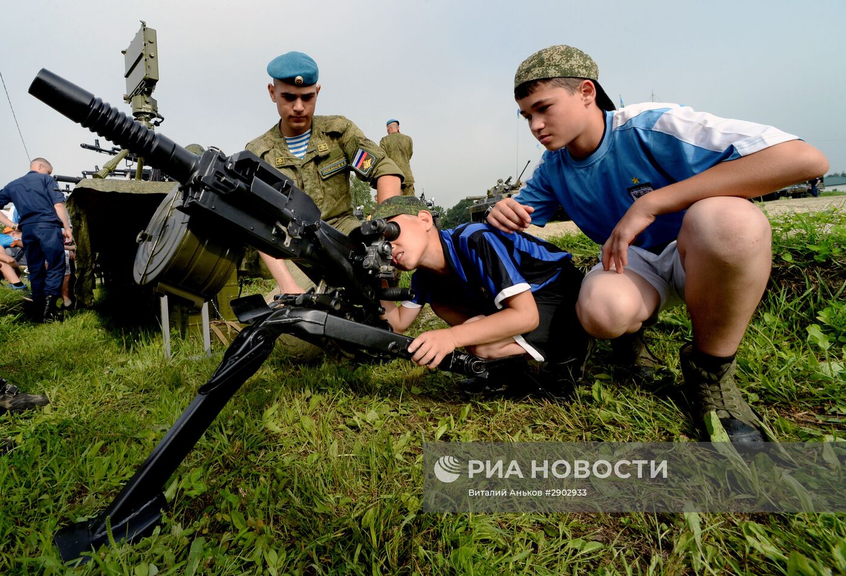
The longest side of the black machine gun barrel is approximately twenty-eight centimetres.
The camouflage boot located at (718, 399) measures eleven centimetres across.
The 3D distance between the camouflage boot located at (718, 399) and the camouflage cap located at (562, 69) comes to seventy-five centimetres.
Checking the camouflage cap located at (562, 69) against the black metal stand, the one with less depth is the black metal stand.
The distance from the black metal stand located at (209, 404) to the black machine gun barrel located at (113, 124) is forty-seven centimetres.
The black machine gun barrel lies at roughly seventy-nine centimetres from the camera.
